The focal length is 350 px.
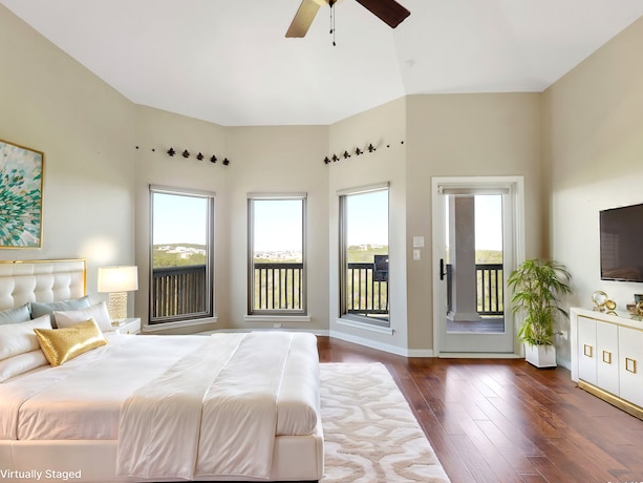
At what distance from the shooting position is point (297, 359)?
8.08 ft

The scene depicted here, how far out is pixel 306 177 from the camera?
5.15m

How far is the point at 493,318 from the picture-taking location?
14.0 feet

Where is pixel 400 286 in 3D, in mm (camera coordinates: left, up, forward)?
(-969, -551, 4346)

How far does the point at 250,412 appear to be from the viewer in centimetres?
177

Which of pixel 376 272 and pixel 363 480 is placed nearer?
pixel 363 480

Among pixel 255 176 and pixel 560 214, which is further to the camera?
pixel 255 176

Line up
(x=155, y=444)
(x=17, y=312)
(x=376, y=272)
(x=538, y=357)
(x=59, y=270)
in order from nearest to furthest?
(x=155, y=444)
(x=17, y=312)
(x=59, y=270)
(x=538, y=357)
(x=376, y=272)

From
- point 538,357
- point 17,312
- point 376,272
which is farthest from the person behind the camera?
point 376,272

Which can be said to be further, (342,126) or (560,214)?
(342,126)

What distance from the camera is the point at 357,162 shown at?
4.82m

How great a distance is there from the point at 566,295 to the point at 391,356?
201cm

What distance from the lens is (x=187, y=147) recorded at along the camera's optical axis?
4817 mm

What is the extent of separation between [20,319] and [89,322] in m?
0.43

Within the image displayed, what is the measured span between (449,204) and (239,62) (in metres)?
2.95

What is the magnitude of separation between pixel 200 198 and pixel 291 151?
1.46m

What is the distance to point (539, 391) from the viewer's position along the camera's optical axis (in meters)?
3.17

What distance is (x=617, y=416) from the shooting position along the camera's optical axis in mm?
2685

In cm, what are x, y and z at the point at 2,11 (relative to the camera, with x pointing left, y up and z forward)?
(253, 183, 281)

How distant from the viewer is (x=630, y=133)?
3.02 m

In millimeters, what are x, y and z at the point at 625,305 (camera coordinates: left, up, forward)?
(-2645, -553, 3069)

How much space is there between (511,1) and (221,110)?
348 cm

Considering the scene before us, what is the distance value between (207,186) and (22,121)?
2.22 meters
